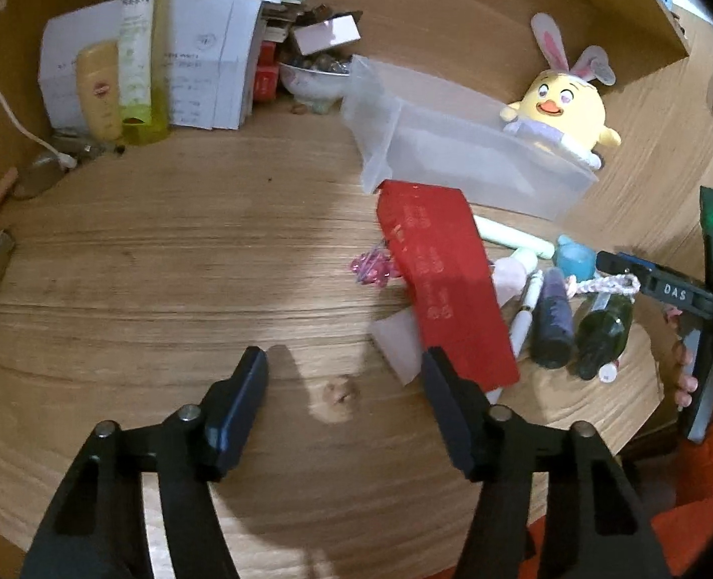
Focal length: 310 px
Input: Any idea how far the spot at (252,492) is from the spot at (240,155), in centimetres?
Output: 23.7 centimetres.
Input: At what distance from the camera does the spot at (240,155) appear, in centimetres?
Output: 22.5 centimetres.
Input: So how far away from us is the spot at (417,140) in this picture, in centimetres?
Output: 19.6 centimetres.
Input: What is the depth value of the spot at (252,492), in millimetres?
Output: 94 millimetres.
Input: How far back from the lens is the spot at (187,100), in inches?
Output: 8.4 inches.
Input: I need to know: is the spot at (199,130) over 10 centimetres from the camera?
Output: Yes.
